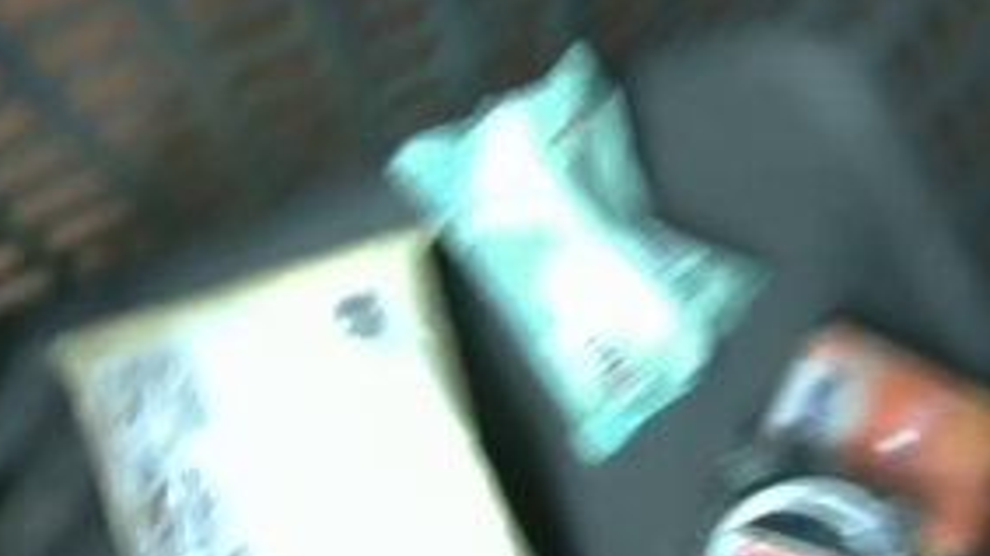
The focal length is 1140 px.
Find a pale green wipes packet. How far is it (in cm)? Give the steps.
Position in the image: (620, 295)
Edges: (494, 101), (686, 389)
Size in the image = √((686 − 494)² + (389 − 101)²) = 346 px
True size ≈ 11.7 cm
Distance = focal length × true size ÷ size in the image = 1140 × 11.7 ÷ 346 = 38.5 cm
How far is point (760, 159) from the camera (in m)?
0.417
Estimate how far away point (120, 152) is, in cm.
32.2
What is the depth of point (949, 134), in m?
0.388
